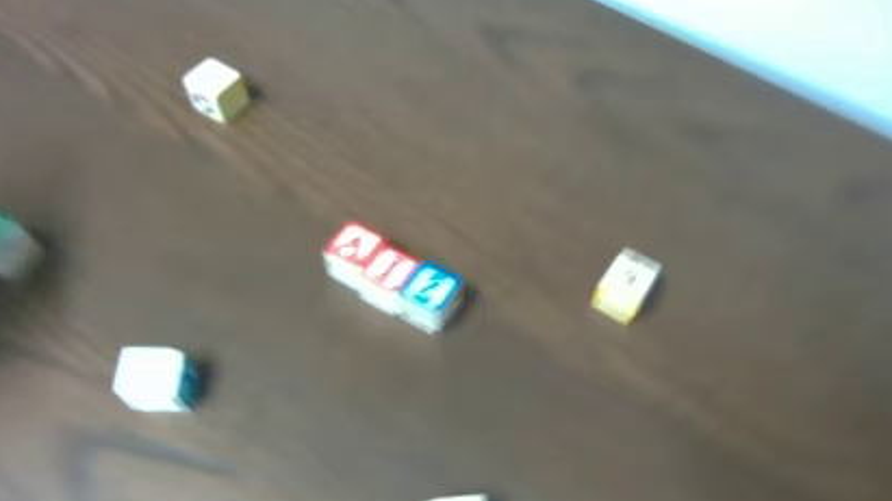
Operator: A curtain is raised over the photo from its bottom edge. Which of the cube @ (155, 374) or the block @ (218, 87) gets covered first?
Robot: the cube
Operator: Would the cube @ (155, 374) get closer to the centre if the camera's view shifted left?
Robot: yes
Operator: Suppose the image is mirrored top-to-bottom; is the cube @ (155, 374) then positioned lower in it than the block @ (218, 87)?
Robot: no
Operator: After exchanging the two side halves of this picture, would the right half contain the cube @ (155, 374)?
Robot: yes
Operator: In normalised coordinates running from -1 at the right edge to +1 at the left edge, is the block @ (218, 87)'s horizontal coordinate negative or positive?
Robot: positive
